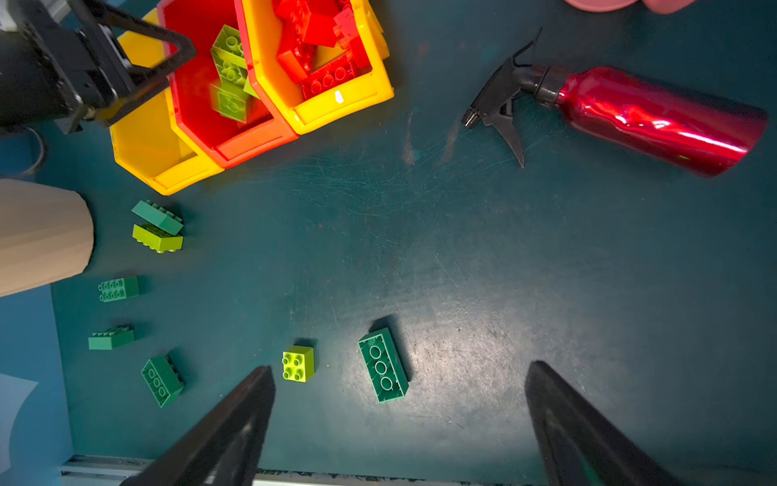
To move the red spray bottle at (651, 118) onto the spot of the blurred lime brick at (229, 103) by the shortest path, which way does it go in the image, left or right?
left
Which direction, left or right as seen in the image, should the long dark green brick at (382, 370) be nudged to get it farther from the blurred lime brick at (229, 103)?
right
When painting this scene from back to front, would the red spray bottle at (651, 118) be painted after the blurred lime brick at (229, 103)?
yes
Assuming identical actual sizes, which would cover fewer pixels: the blurred lime brick at (229, 103) or the red spray bottle at (651, 118)?
the blurred lime brick
Assuming grippers parked at each side edge of the image and the closer one picks things up, will the left gripper pick up the red spray bottle at (651, 118)?
no
